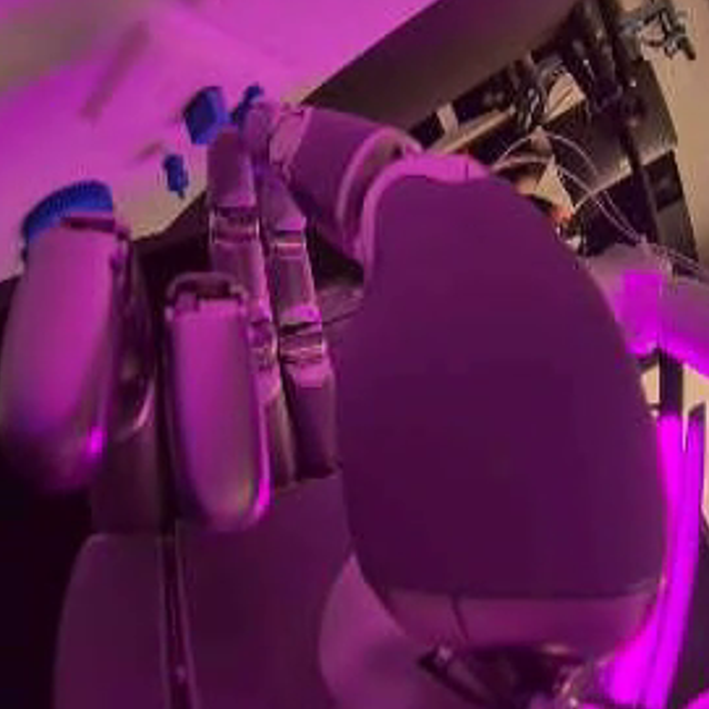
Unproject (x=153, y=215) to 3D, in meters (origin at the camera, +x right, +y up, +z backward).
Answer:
(-0.189, 0.097, -0.283)

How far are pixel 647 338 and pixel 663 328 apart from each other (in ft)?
0.079

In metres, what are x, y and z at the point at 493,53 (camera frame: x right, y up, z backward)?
(0.203, 0.336, -0.395)

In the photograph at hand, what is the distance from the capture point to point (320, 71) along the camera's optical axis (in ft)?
0.704

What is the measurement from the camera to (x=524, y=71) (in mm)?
972

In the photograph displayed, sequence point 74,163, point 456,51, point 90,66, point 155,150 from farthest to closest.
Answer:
point 456,51
point 155,150
point 74,163
point 90,66

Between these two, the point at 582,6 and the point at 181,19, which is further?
the point at 582,6

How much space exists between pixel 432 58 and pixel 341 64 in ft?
0.514

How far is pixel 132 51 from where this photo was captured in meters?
0.103

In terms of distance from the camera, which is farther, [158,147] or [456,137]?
[456,137]

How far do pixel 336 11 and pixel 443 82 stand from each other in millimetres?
335

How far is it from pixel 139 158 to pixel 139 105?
0.051 meters

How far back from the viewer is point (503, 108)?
1230mm

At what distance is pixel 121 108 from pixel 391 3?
0.168m

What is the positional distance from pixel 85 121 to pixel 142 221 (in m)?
0.170

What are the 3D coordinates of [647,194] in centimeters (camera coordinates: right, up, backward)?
(52.8, 20.1, -46.6)

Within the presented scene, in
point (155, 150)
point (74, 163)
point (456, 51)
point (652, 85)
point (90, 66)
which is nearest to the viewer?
point (90, 66)

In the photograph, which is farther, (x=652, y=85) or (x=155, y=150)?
(x=652, y=85)

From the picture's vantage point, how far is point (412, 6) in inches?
7.36

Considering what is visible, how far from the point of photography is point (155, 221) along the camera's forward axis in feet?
0.984

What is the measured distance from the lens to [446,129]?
1.282 metres

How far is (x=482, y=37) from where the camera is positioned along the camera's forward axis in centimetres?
31.7

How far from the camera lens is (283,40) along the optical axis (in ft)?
0.507
